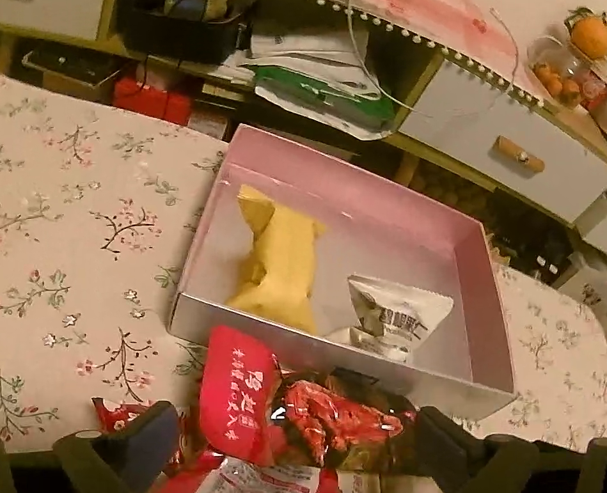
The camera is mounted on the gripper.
Can you tell me whether pixel column 477, row 25 or the white snack packet at column 393, row 313 is closer to the camera? white snack packet at column 393, row 313
Range to pixel column 368, row 113, in inches? Just the number. 30.9
distance camera the pink-lined box at column 492, row 287
I need it in inches. Just the number. 15.8
Compare the depth of the low cabinet at column 502, row 134 and the yellow snack pack at column 281, row 255; which is closer to the camera? yellow snack pack
Depth to pixel column 570, row 261, please. I need it in inches. Just the number. 40.2
Of pixel column 439, row 227 and pixel column 105, row 195, which lies nearer to the camera? pixel column 105, row 195
i need the depth for pixel column 96, row 454
I need it in inches. Just the number. 3.3
